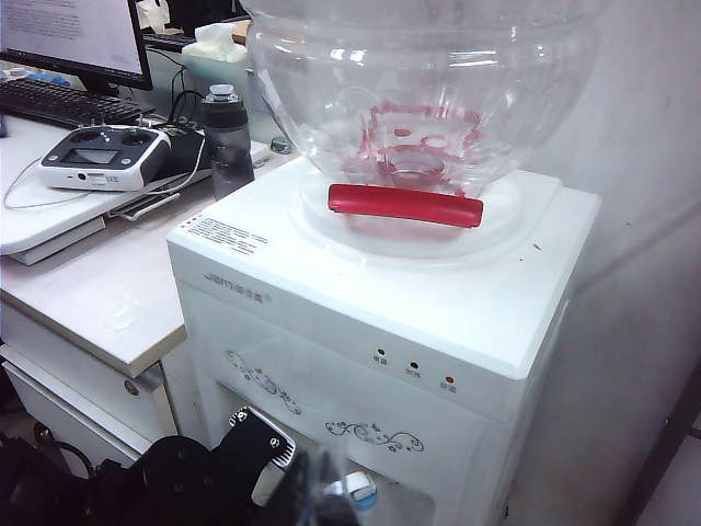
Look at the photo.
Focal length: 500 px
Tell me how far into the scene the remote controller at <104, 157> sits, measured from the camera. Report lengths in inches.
Its depth is about 30.8 in.
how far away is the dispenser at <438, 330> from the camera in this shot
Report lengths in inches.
Depth: 12.5 in.
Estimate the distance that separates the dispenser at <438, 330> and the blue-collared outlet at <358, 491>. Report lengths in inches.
Looks like 7.1 in.
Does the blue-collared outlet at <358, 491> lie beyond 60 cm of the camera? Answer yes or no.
No
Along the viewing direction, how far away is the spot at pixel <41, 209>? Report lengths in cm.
Somewhere near 73.5 cm.
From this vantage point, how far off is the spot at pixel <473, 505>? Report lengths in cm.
Close to 36.2 cm.
